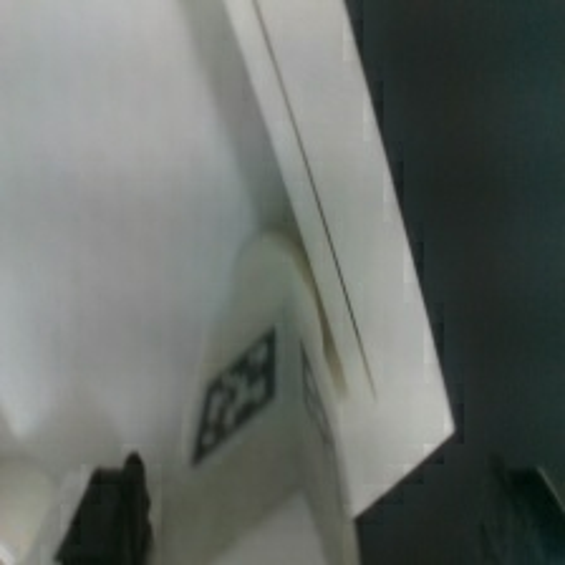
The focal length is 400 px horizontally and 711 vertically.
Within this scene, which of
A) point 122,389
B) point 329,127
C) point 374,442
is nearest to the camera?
point 329,127

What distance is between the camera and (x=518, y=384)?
0.162 m

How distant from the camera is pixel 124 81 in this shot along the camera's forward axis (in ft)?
0.434

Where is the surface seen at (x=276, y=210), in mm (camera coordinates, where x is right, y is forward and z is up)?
(-4, 142, 14)

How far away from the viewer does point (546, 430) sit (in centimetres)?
16.6

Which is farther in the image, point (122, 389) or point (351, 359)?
point (122, 389)

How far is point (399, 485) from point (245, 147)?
0.338ft

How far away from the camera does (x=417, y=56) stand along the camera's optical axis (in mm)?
136

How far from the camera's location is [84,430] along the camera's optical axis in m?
0.156

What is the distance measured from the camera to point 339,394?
12.8cm

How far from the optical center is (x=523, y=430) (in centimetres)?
16.6

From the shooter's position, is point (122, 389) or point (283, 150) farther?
point (122, 389)

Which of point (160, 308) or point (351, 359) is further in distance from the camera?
point (160, 308)

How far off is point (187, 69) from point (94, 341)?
2.67 inches

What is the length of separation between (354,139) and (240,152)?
0.043 meters

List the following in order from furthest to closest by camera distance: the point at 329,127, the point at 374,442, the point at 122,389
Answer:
the point at 122,389
the point at 374,442
the point at 329,127

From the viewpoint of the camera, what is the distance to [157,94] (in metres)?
0.134

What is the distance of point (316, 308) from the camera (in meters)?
0.124

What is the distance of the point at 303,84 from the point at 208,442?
0.194 ft

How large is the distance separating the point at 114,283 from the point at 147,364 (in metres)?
0.021

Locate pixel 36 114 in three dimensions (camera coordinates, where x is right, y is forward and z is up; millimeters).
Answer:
(-83, 133, 31)

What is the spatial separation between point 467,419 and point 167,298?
123 millimetres

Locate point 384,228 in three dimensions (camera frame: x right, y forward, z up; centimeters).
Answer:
(2.9, 11.8, 0.8)
